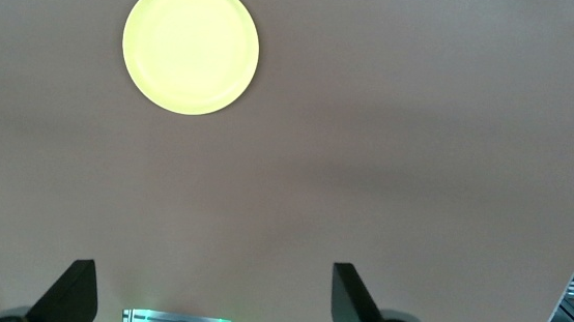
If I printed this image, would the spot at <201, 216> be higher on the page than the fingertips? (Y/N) Y
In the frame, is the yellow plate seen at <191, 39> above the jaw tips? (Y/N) Y
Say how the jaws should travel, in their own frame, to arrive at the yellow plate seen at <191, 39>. left: 6.0 cm / up: 13.4 cm / forward: 41.4 cm
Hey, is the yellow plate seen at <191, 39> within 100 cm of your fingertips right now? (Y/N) Y
